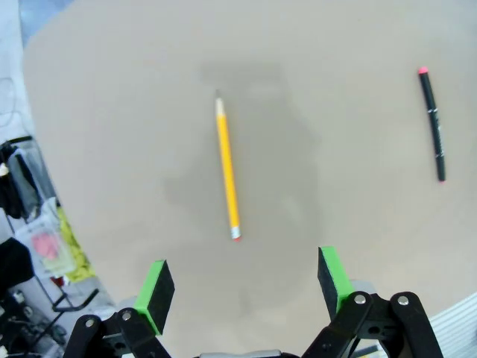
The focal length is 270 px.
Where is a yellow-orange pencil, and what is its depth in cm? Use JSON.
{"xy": [226, 172], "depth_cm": 27.5}
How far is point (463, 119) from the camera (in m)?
0.245
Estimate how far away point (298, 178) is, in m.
0.279
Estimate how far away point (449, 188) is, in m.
0.269
